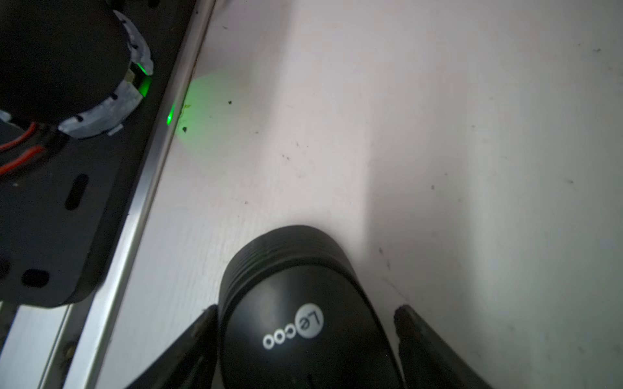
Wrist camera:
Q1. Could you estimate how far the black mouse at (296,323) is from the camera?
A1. 6.8 cm.

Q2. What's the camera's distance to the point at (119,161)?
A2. 10.2 cm.

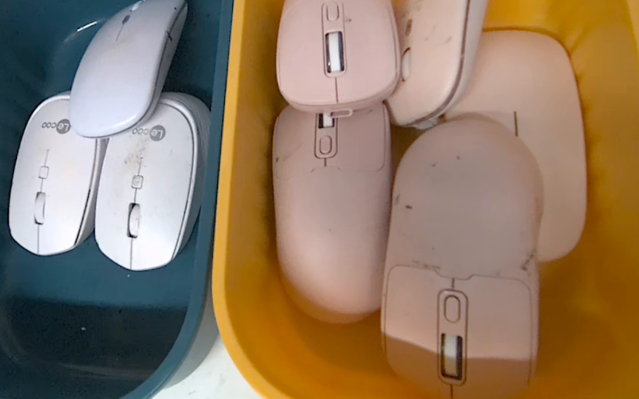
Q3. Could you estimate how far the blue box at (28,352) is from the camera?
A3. 26.4 cm.

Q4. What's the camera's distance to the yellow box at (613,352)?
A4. 21.0 cm.

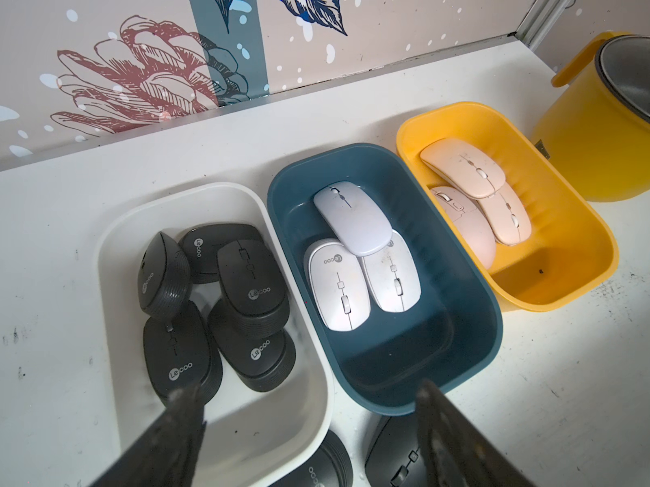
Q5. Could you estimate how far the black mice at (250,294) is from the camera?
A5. 24.2 cm.

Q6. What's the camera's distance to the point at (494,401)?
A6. 29.2 cm.

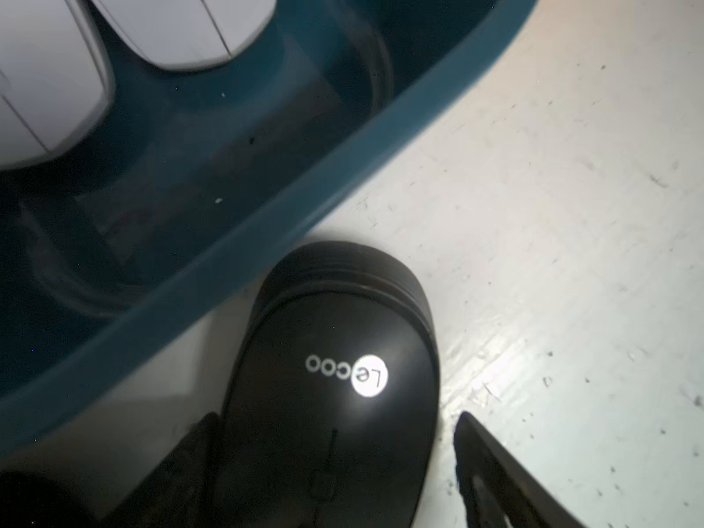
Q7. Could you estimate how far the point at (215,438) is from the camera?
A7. 8.8 cm.

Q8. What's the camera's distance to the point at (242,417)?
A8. 7.4 cm.

